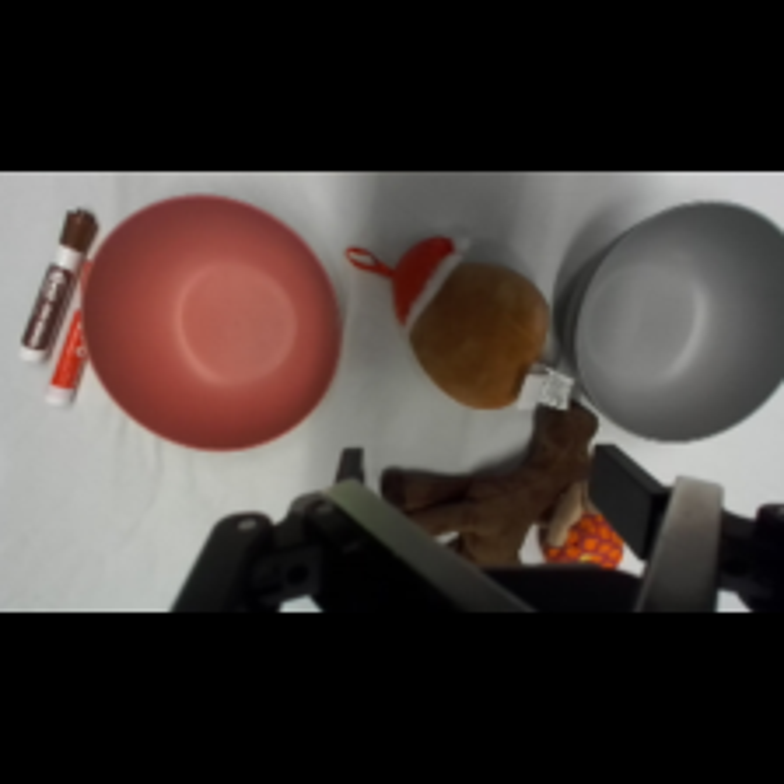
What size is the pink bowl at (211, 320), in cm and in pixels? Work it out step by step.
True size: about 17.3 cm
Opposite edges: (125, 408), (295, 237)
Size in pixels = sqrt((295 - 125)^2 + (408 - 237)^2) = 241 px
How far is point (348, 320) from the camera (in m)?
0.355
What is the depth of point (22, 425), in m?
0.357
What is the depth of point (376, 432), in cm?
37.9
